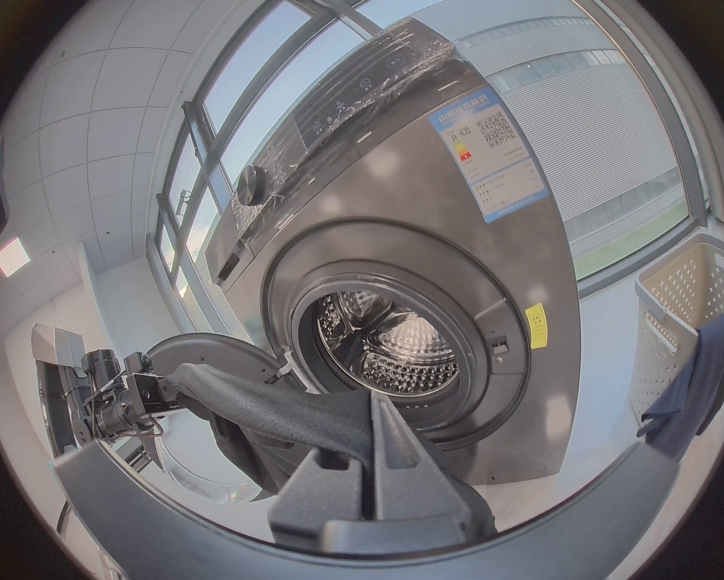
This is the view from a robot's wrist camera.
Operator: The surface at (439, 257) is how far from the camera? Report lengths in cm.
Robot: 19.3
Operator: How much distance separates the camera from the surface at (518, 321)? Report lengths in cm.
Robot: 17.5
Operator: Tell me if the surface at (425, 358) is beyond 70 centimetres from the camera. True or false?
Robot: false
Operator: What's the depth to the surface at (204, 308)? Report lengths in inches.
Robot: 87.5
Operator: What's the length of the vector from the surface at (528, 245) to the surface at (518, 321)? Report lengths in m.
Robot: 0.082
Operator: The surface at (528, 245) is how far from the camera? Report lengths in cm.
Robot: 14.6
